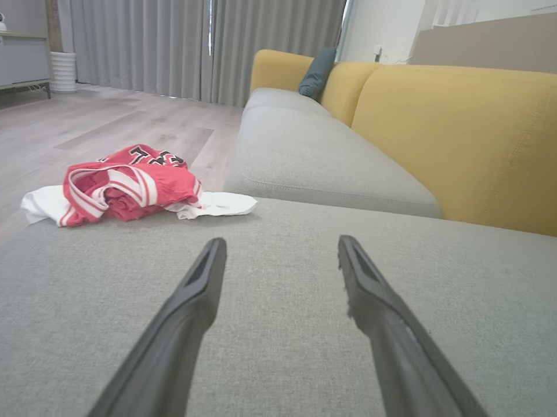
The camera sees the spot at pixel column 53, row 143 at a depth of 156 centimeters.
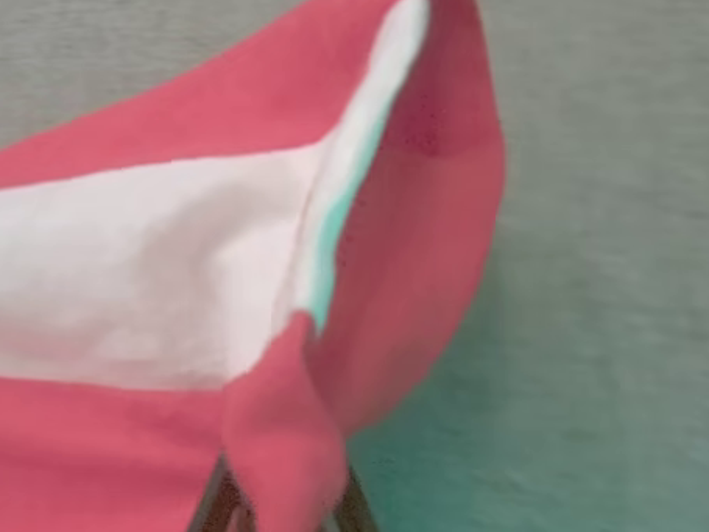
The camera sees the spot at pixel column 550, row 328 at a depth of 14 centimeters.
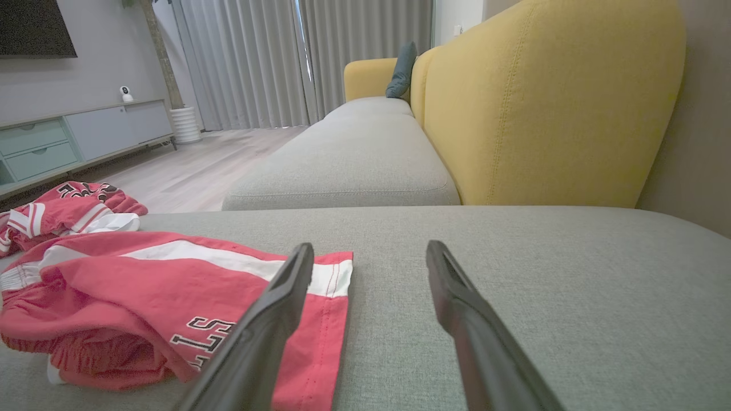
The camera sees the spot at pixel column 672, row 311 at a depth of 21 centimeters.
